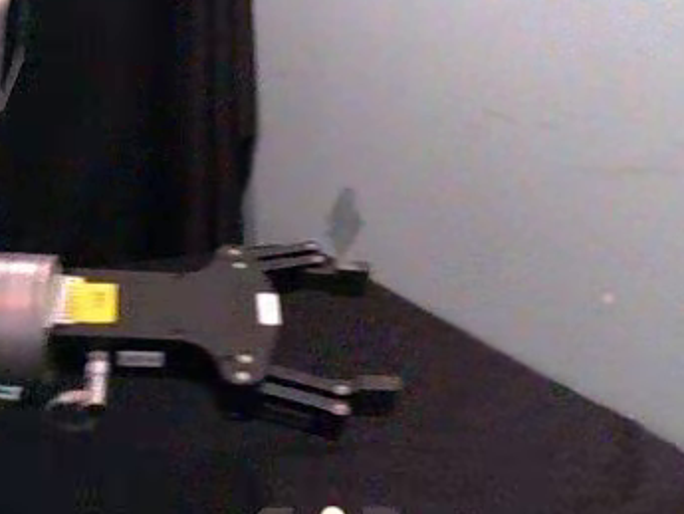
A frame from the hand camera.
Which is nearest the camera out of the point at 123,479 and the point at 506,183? The point at 123,479.
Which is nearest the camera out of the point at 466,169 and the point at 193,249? The point at 466,169.
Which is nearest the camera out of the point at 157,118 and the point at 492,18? The point at 492,18.
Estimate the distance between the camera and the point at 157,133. 94.7 cm.
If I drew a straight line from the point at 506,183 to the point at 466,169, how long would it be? 4.6 cm.
